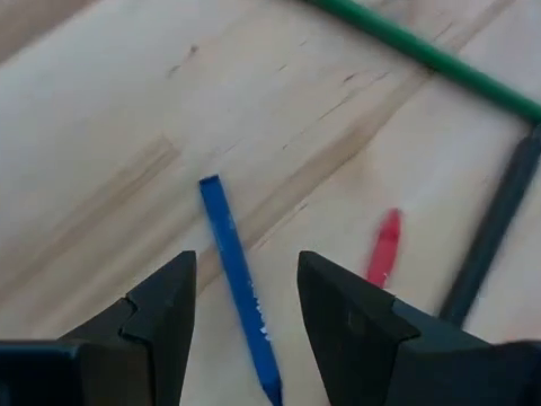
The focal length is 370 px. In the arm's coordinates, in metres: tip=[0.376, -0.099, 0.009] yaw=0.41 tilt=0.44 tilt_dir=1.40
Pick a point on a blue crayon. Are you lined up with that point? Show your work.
Blue crayon: at (238, 281)
Where the gripper would land: (232, 260)
Offset right in the image ~ 0.002 m
Offset up in the image ~ -0.007 m
Image right, in the arm's axes = (cos(yaw), sin(yaw)) = (cos(0.41), sin(0.41)) = (0.917, 0.399)
Image up, in the arm's axes = (-sin(yaw), cos(yaw)) = (-0.399, 0.917)
Move = offset right * image right + offset up * image up = 0.002 * (0.917, 0.399) + (-0.007) * (-0.399, 0.917) = (0.005, -0.006) m
Target = tip + move = (0.376, -0.099) + (0.005, -0.006) = (0.381, -0.105) m
Distance to move = sqrt(0.005**2 + (-0.006)**2) = 0.008 m
Lined up (within 0.02 m)? 0.008 < 0.02, so yes
